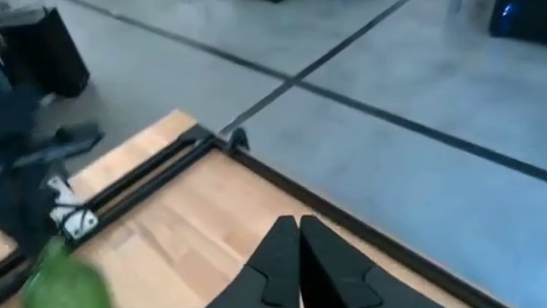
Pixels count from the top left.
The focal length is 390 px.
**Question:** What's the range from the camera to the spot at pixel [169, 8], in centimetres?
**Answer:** Maybe 381.6 centimetres.

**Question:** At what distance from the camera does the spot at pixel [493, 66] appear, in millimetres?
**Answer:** It's about 2423 millimetres away.

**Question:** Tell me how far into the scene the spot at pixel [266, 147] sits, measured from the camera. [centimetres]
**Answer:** 212.5 centimetres or so.

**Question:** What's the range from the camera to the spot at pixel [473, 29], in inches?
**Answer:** Roughly 109.4 inches.

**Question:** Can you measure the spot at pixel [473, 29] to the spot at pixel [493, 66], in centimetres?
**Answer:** Approximately 49.6 centimetres.

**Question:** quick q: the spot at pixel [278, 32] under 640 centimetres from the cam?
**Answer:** yes

